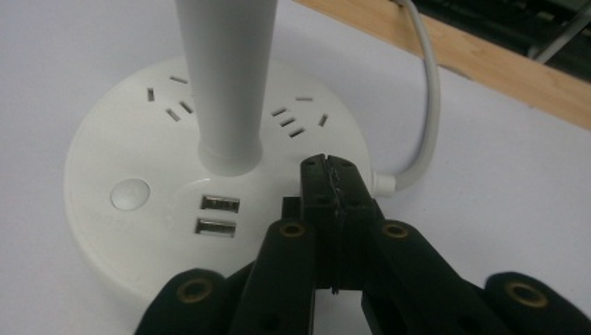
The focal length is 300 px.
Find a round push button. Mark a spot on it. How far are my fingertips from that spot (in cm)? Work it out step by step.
Where the fingertips would meet: pixel (319, 185), depth ~ 11.2 cm
Round push button: pixel (130, 193), depth ~ 10.3 cm
Ahead = object depth - fingertip depth = 10.3 - 11.2 = -0.9 cm
Right of the fingertips ~ -6.5 cm
Down from the fingertips ~ 0.2 cm
Straight-line distance = sqrt(ahead**2 + right**2 + down**2) = sqrt((-0.9)**2 + (-6.5)**2 + 0.2**2) = 6.6 cm
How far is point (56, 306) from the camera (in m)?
0.11
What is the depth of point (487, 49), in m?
0.28
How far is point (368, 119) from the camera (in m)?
0.18
